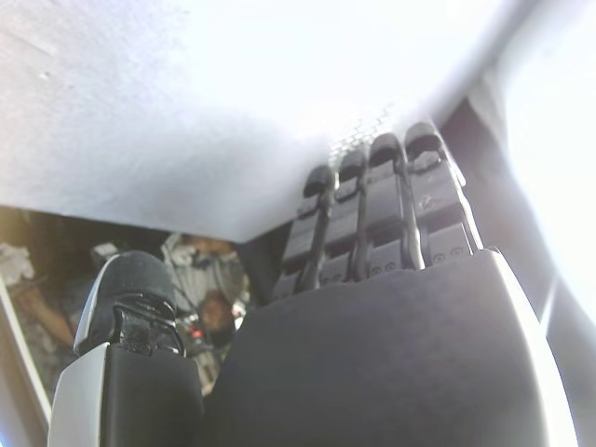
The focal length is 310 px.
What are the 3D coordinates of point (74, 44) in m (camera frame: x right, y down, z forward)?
(-0.137, -0.109, 0.167)

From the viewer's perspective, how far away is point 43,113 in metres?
0.201

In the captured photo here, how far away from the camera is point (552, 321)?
0.605 meters

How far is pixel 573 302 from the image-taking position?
58.5cm

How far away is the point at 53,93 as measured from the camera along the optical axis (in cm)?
19.1

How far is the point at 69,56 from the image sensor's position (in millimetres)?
173

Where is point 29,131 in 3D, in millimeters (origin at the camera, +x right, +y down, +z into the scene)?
(-203, -74, 209)

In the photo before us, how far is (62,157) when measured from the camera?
249 millimetres

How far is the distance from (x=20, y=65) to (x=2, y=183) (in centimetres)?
12.8

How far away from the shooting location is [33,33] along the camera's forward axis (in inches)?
5.94

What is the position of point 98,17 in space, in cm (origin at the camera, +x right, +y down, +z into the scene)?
(-11.8, -11.8, 16.0)

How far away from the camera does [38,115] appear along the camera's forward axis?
0.201 metres

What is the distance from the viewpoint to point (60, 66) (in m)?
0.176
